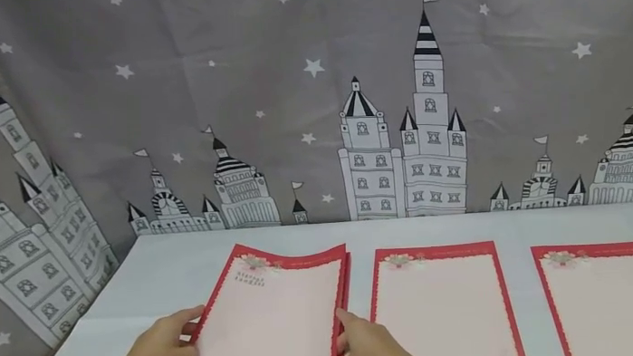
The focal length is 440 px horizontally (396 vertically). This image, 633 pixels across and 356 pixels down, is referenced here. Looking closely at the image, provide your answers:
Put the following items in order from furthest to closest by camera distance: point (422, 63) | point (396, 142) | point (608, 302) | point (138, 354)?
point (396, 142) → point (422, 63) → point (608, 302) → point (138, 354)

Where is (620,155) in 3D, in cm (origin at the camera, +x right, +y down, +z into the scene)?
(43.5, -3.7, 56.9)

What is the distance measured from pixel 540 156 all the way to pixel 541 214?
0.114m

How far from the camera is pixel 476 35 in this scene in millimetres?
510

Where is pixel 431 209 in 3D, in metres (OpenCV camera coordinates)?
(0.182, 0.056, 0.676)

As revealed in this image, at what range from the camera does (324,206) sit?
0.709 m

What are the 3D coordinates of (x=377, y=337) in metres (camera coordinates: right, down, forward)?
(0.056, 0.164, 0.398)

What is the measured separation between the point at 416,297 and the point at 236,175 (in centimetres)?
33.4

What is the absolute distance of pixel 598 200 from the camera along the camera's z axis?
2.013ft

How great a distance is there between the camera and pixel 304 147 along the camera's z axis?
0.658 metres

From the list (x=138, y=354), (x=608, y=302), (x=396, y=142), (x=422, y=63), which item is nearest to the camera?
(x=138, y=354)

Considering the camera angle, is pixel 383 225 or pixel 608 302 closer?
pixel 608 302

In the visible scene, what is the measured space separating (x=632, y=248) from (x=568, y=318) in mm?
162

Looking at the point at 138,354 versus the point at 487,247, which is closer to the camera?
the point at 138,354

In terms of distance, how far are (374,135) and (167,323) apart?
36.2 centimetres

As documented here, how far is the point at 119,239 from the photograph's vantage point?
752 mm

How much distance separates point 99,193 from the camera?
71.3 cm

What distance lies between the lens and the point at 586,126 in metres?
0.533

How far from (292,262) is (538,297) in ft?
1.070

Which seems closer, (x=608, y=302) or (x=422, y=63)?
(x=608, y=302)

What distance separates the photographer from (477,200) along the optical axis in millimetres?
643

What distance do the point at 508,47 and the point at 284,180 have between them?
385mm

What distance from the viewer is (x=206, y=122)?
0.639 m
